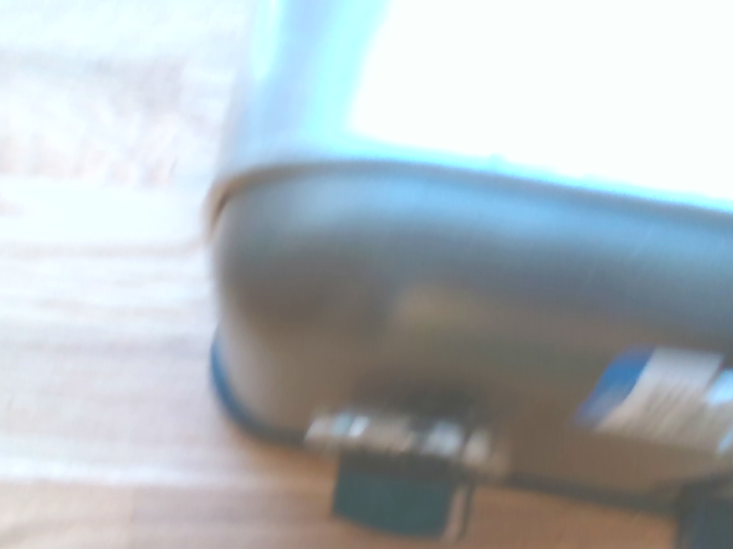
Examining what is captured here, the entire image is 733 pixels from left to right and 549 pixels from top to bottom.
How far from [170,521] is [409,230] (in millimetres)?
193

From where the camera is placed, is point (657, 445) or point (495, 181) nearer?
point (495, 181)

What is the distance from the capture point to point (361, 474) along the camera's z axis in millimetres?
242

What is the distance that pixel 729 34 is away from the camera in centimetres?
14.2

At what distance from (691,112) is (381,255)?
0.051 metres

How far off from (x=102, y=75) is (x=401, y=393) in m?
0.212

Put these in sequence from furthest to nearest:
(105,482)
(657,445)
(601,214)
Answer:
1. (105,482)
2. (657,445)
3. (601,214)

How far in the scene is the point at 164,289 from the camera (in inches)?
12.43

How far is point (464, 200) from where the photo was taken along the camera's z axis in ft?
0.450

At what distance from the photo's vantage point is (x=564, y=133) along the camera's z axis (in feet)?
0.448

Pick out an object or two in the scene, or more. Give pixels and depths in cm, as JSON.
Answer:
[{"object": "toaster", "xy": [474, 293], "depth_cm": 13.9}, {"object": "lever", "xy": [395, 457], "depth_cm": 22.9}]

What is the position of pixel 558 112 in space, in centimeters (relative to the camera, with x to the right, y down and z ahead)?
(2.9, -2.4, 13.7)

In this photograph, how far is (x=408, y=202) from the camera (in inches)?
5.47

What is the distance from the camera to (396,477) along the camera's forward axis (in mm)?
234

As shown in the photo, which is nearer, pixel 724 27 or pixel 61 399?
pixel 724 27

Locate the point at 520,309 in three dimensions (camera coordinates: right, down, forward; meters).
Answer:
(0.024, 0.005, 0.139)

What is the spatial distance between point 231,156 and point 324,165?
0.022 metres

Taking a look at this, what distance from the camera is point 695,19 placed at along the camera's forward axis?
14.3 cm
